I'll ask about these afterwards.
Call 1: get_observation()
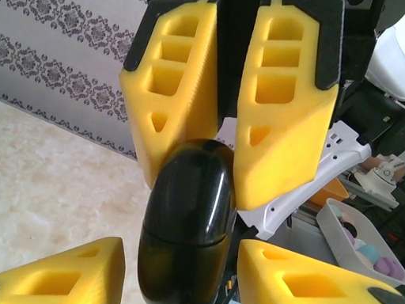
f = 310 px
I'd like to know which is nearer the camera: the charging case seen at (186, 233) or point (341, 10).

charging case seen at (186, 233)

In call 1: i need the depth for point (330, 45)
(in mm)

89

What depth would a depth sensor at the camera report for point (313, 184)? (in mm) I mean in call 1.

430

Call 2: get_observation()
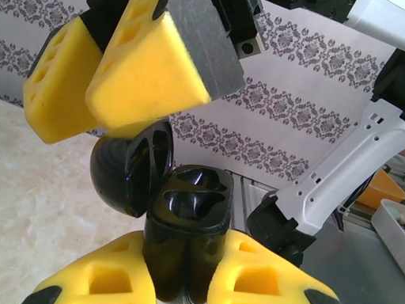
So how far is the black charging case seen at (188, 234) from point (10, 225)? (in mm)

456

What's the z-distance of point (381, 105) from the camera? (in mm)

398

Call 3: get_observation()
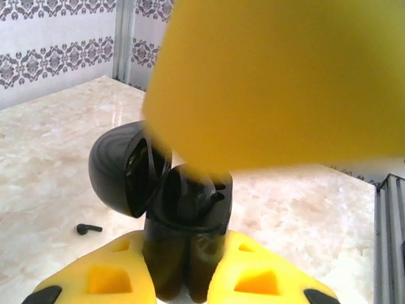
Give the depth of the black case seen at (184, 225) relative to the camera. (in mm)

69

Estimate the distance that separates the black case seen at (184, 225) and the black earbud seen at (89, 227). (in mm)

371

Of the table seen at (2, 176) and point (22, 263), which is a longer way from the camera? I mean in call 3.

table seen at (2, 176)

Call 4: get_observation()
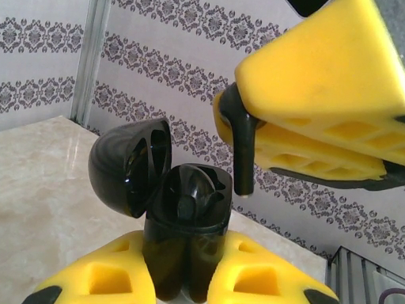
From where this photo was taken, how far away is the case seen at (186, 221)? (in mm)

70

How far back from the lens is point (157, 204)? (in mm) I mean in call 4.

74

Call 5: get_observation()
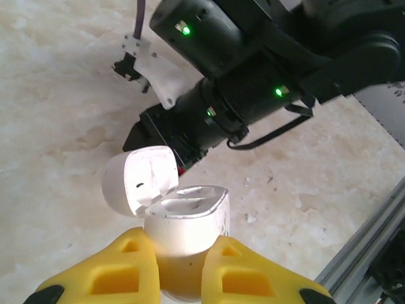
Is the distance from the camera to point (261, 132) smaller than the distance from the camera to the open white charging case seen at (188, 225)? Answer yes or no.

no

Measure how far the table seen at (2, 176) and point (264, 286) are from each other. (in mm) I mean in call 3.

489

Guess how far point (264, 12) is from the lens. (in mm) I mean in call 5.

196

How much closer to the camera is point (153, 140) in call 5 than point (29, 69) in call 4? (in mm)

385

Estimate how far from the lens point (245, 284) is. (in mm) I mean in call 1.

86

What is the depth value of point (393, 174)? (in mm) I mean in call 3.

698

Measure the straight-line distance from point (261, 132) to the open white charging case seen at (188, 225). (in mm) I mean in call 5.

434

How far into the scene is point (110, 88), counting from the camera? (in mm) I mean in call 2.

97

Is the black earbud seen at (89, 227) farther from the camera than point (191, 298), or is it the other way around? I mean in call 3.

black earbud seen at (89, 227)

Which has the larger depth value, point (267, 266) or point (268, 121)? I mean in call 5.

point (268, 121)

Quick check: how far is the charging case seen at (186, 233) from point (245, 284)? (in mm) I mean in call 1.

26

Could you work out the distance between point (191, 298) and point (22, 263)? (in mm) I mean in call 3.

343

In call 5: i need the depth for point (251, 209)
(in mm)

409

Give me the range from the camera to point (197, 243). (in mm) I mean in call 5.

83

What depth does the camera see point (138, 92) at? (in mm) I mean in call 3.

799

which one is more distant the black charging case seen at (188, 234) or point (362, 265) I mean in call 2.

point (362, 265)

